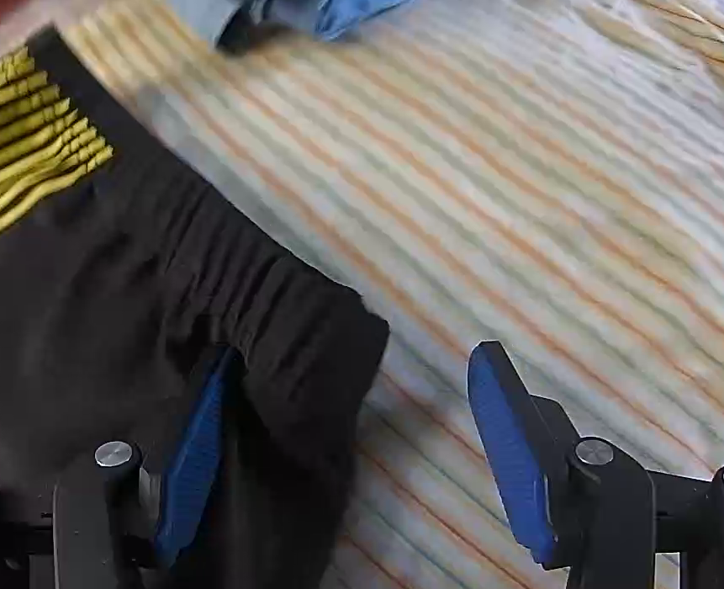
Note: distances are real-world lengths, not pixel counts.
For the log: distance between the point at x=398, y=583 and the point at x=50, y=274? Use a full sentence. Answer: The direct distance between the point at x=398, y=583 and the point at x=50, y=274 works out to 12.6 centimetres.
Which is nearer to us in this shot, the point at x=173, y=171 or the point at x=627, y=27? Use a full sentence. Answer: In this photo, of the point at x=173, y=171 and the point at x=627, y=27, the one closer to the camera is the point at x=173, y=171.
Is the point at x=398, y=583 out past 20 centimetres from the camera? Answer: nope
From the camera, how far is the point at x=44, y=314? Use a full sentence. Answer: In camera coordinates, the point at x=44, y=314 has a depth of 12.8 centimetres.
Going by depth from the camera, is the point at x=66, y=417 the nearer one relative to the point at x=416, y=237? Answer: yep
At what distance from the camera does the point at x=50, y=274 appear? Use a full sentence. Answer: The range from the camera to the point at x=50, y=274 is 13.3 centimetres.
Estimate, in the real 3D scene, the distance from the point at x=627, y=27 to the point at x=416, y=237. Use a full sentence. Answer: The segment joining the point at x=627, y=27 and the point at x=416, y=237 has a length of 14.7 centimetres.
